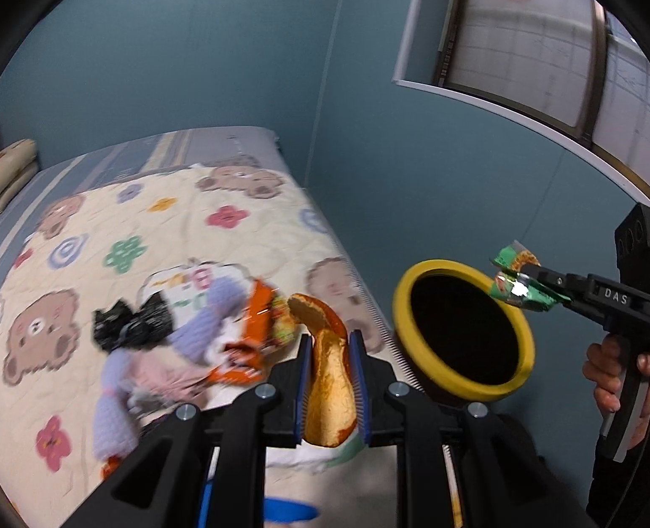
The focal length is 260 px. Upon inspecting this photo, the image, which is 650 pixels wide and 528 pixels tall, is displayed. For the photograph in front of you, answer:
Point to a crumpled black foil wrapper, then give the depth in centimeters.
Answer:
[131, 324], 26.5 centimeters

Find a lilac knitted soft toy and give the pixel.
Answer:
[119,395]

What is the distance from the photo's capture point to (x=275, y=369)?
0.305 feet

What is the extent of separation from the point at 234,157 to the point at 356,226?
0.637 meters

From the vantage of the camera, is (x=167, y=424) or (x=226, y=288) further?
(x=226, y=288)

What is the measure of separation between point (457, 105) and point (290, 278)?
64.0 cm

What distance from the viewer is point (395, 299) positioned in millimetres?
361

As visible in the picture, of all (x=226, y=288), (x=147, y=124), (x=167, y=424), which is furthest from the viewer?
(x=147, y=124)

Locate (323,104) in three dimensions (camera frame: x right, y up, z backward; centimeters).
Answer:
(-1.0, 100.0, -140.4)

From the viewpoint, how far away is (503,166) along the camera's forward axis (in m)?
0.463

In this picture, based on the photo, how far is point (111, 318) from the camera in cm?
25.2

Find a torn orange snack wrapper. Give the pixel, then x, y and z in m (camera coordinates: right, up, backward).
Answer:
[253, 328], at (-0.078, -0.070, -0.271)

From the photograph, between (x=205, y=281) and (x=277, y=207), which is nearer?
(x=205, y=281)

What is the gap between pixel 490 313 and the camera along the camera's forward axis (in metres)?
0.428

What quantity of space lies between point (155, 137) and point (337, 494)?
1.699 m

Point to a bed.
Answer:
(262,159)

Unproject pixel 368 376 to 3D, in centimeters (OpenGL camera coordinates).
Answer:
(1.5, -3.9, -8.3)

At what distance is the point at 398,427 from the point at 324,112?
166.4 cm

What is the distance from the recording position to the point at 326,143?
142.5cm

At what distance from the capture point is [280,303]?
12.26 inches

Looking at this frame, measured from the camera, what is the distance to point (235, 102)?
1.292 metres
